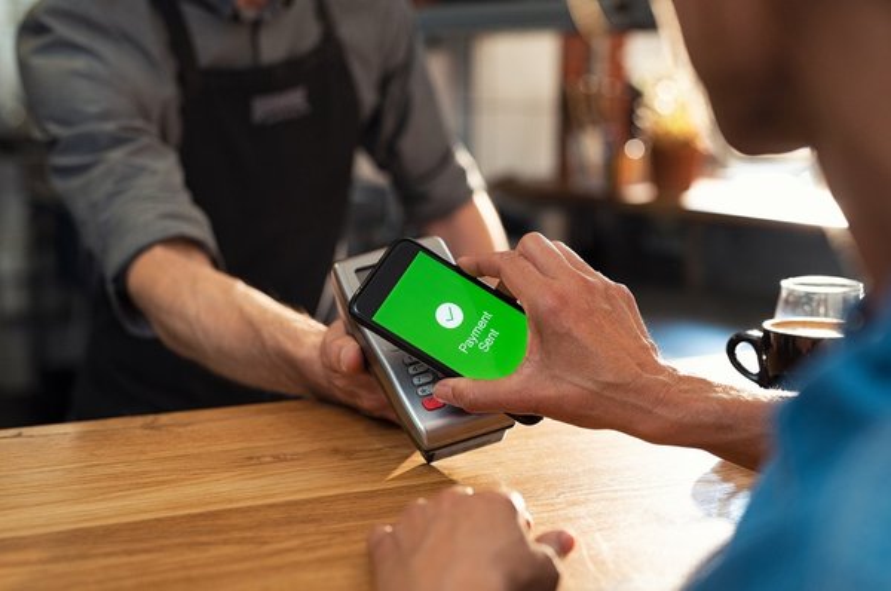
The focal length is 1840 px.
If I drew a straight line from the card reader terminal at pixel <415, 376> to the smartphone at pixel <441, 314>, how long would it be (metres)? Answer in a sentence. Answer: Going straight from the card reader terminal at pixel <415, 376> to the smartphone at pixel <441, 314> covers 0.05m.
Give me the range from the camera to the espresso cup. Answer in metres. Answer in a sentence. Answer: In camera coordinates, the espresso cup has a depth of 1.35m.
How far into the scene is the smartphone, counting from the camera (metres)? Tell me briefly. Answer: The depth at the smartphone is 1.28m.
Would you say the card reader terminal lies more than 3m from where the camera is? Write 1 for yes and 0 for no. Answer: 0
farther from camera: the spot at <441, 349> or the spot at <382, 73>? Answer in a sentence. Answer: From the camera's viewpoint, the farther of the spot at <441, 349> and the spot at <382, 73> is the spot at <382, 73>.
Which sits in front relative to the camera, the spot at <263, 493> or the spot at <232, 351>? Answer in a sentence. Answer: The nearer to the camera, of the spot at <263, 493> and the spot at <232, 351>, is the spot at <263, 493>.
